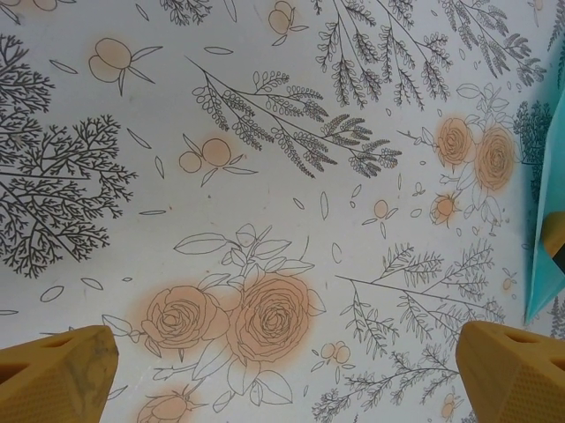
Estimate, in the real 3D scene, the distance from the spot at pixel x=98, y=28 to the blue paper at x=545, y=257.
=> 30.1 cm.
Can you tell if the blue paper at x=545, y=257 is closer to the camera than the spot at pixel x=320, y=23? Return a boolean.
=> False
the spot at pixel x=98, y=28 or the spot at pixel x=258, y=67 nearer to camera
=> The spot at pixel x=98, y=28.
Is the spot at pixel x=463, y=217 located more distant from the camera compared to the spot at pixel x=278, y=198? Return a boolean.
=> True
